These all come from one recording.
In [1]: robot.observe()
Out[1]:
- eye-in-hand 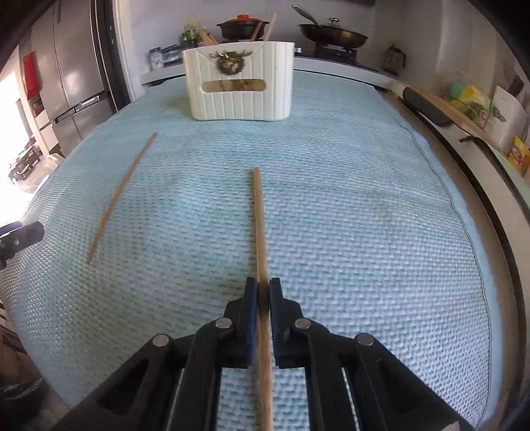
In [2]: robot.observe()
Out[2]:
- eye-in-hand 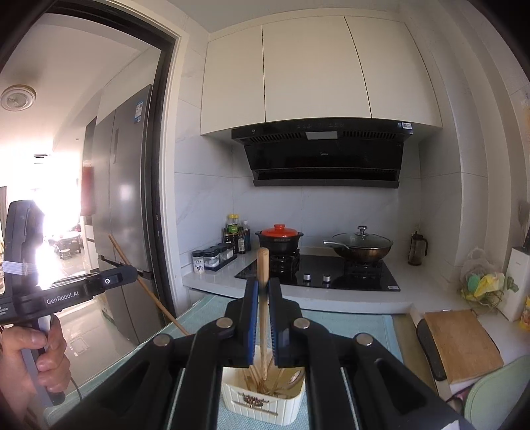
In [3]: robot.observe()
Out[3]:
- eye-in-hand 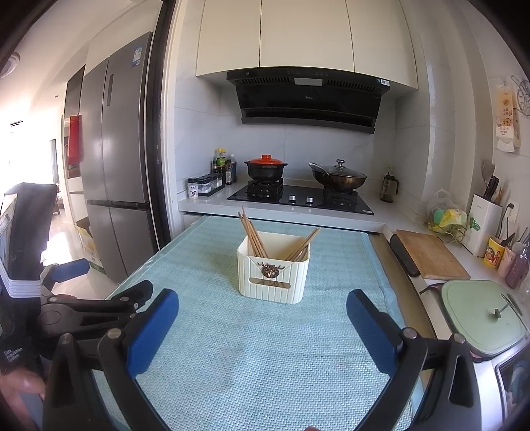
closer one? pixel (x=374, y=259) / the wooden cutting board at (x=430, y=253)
Comparing how far pixel (x=374, y=259) and the wooden cutting board at (x=430, y=253) are from the camera, the nearer is the wooden cutting board at (x=430, y=253).
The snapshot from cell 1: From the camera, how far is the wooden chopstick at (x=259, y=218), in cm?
Measured from the camera, the wooden chopstick at (x=259, y=218) is 16.2 cm away.
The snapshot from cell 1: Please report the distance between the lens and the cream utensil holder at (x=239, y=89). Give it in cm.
Looking through the camera, the cream utensil holder at (x=239, y=89) is about 23.7 cm away.
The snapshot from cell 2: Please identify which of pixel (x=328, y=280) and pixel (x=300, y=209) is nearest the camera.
In the comparison between pixel (x=328, y=280) and pixel (x=300, y=209), the closer to the camera is pixel (x=328, y=280).
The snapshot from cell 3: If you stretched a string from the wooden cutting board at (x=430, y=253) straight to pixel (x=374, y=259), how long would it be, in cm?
Measured point to point, the wooden cutting board at (x=430, y=253) and pixel (x=374, y=259) are 21.6 cm apart.
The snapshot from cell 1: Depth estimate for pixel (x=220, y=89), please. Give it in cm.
Looking through the camera, pixel (x=220, y=89) is about 23.9 cm away.
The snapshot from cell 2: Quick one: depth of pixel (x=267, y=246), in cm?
The range from the camera to pixel (x=267, y=246) is 101.4 cm.
